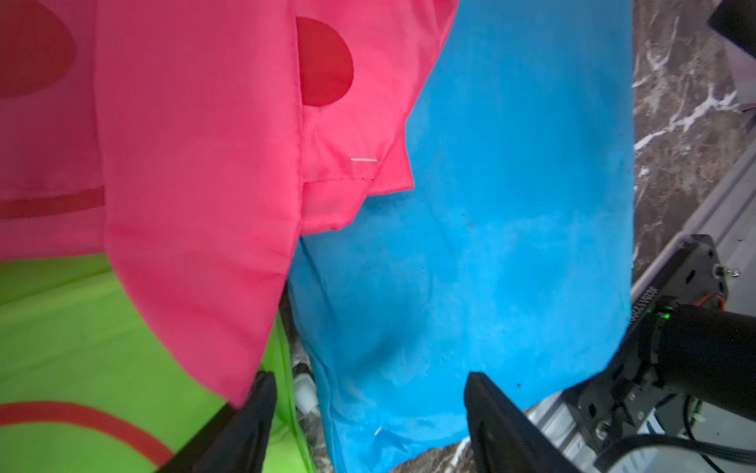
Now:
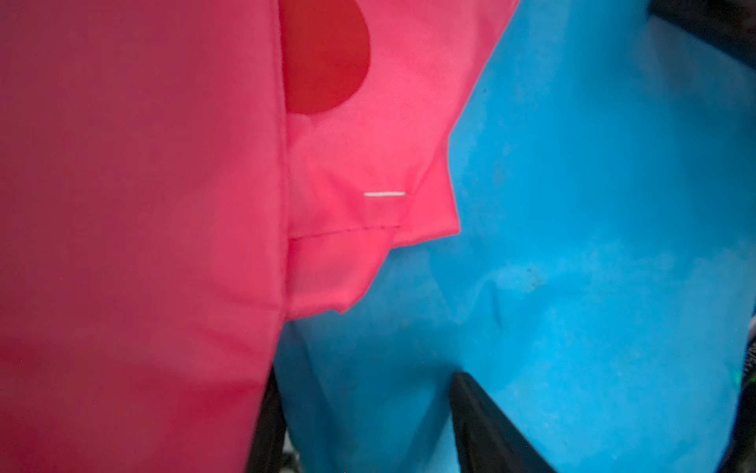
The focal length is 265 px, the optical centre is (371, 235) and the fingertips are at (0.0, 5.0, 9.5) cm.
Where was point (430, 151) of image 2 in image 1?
[393, 134]
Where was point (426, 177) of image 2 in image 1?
[390, 150]
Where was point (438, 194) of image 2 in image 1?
[399, 162]
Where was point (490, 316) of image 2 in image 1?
[438, 245]
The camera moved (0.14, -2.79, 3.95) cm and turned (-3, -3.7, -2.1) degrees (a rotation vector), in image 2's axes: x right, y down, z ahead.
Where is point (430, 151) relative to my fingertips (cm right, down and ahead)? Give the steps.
Match in image 1: (393, 134)
Lens distortion: small, but non-square pixels can throw off triangulation
Depth ≈ 7.6 cm
Right of the camera ≈ 1.7 cm
Down from the camera ≈ -2.2 cm
From the fingertips = (right, down, depth) − fingertips = (1.7, -2.2, 7.6) − (0.0, 5.0, 9.5) = (1.7, -7.2, -1.9) cm
Between the fingers? no
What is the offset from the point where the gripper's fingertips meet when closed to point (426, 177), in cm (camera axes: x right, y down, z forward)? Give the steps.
Match in image 1: (390, 150)
Lens distortion: small, but non-square pixels can throw off triangulation
Depth ≈ 7.6 cm
Right of the camera = (x − centre x) × depth ÷ focal length = (426 − 371) × 7.6 ÷ 265 = 1.6 cm
Down from the camera = (y − centre y) × depth ÷ focal length = (177 − 235) × 7.6 ÷ 265 = -1.7 cm
From the fingertips = (right, down, depth) − fingertips = (1.6, -1.7, 7.6) − (0.0, 5.0, 9.5) = (1.6, -6.7, -1.9) cm
Between the fingers? no
